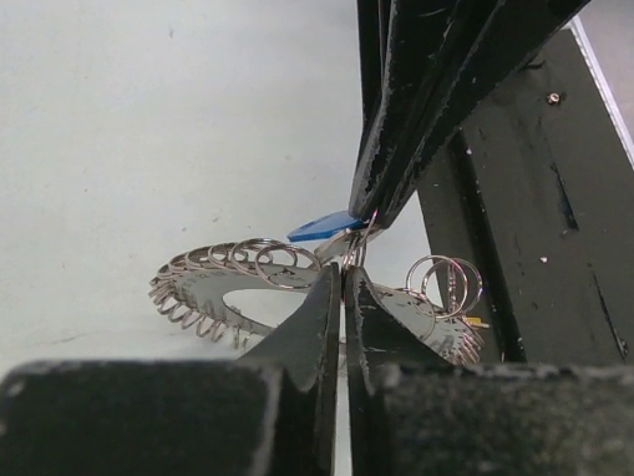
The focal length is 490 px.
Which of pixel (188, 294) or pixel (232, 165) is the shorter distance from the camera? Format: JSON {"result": "pixel (188, 294)"}
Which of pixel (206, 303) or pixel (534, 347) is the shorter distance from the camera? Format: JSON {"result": "pixel (206, 303)"}
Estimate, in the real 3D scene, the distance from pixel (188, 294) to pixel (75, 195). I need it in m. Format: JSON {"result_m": 0.154}
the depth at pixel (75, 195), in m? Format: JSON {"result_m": 0.326}
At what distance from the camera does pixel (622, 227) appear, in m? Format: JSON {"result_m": 0.318}
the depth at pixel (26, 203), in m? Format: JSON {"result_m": 0.323}
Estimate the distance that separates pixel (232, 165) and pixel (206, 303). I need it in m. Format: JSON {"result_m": 0.131}
